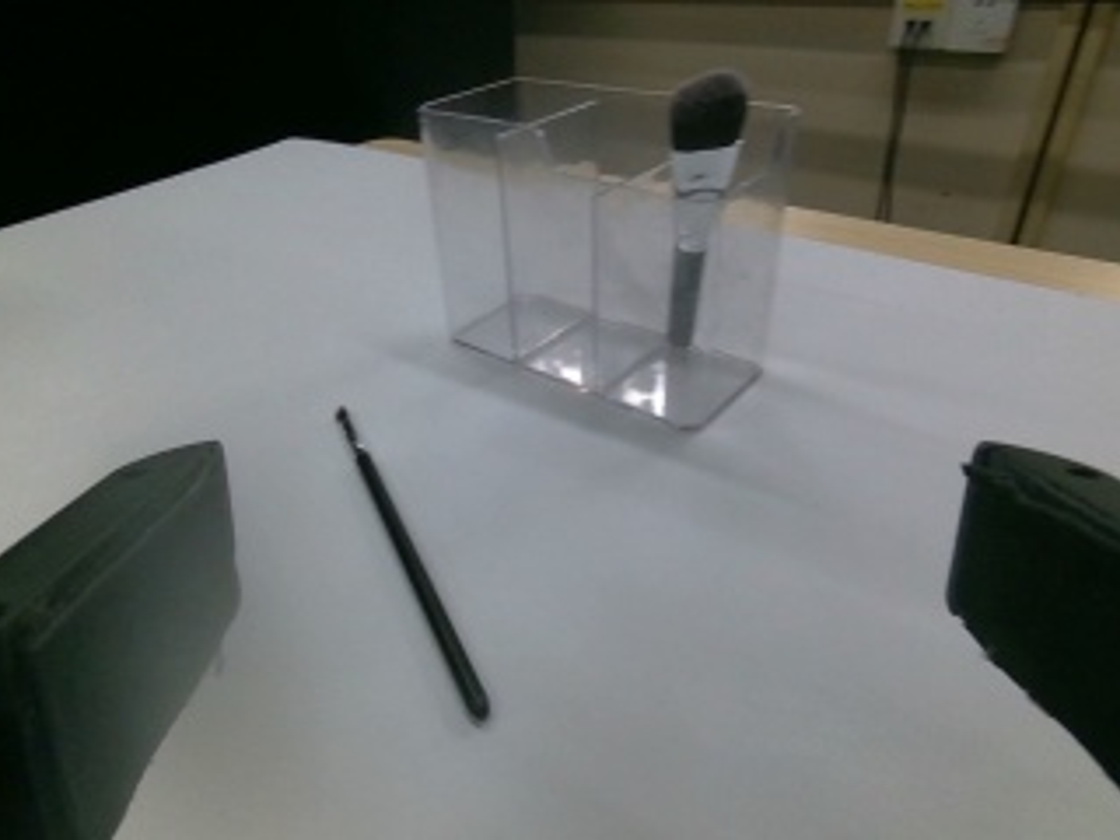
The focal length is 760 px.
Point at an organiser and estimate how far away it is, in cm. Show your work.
Pixel: (526, 243)
Edge pixels: (439, 236), (774, 271)
Size in pixels = √((774 - 439)² + (271 - 236)²) = 337 px
True size ≈ 13.0 cm
Distance = focal length · true size / size in pixels = 760 · 13.0 / 337 = 29.3 cm
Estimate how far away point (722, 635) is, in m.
0.20
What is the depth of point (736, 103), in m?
0.20
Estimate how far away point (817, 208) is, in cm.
147.2
